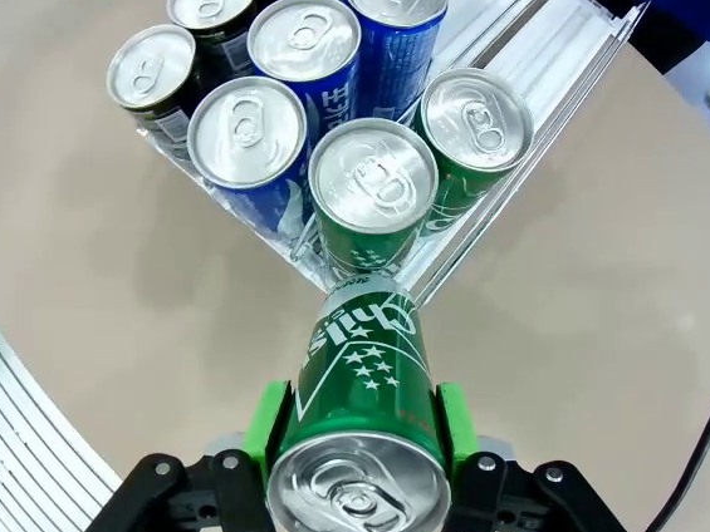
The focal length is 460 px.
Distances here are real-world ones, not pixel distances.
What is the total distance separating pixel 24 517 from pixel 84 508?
11.0 centimetres

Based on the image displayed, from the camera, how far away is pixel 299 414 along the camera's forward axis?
0.389 ft

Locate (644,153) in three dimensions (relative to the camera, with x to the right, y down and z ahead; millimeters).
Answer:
(253, -101, 332)

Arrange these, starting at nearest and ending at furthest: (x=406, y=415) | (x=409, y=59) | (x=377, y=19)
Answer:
(x=406, y=415), (x=377, y=19), (x=409, y=59)

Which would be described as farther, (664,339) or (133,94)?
(664,339)

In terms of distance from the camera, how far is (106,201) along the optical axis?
0.324 meters

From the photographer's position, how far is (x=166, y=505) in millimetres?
94

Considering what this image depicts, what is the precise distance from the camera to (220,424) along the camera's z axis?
0.306 m

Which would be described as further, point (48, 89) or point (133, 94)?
point (48, 89)

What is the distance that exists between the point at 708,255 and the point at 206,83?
1.393 feet

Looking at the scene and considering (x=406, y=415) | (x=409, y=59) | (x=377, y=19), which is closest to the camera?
(x=406, y=415)

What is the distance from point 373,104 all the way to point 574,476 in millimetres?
234

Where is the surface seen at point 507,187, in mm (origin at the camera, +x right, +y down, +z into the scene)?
(115, -60, 326)

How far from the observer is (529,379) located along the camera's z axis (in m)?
0.311

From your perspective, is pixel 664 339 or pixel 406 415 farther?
pixel 664 339

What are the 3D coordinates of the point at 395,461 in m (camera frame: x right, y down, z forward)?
(0.010, 0.048, 0.104)

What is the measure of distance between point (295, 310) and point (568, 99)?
0.923ft

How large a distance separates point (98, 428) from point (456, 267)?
30.6 centimetres

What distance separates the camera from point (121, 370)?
30.9 cm

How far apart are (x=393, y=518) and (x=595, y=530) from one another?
2.10 inches

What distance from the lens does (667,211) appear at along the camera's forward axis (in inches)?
12.84

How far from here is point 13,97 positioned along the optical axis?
33.6 centimetres

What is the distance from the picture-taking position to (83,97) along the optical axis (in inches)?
13.18
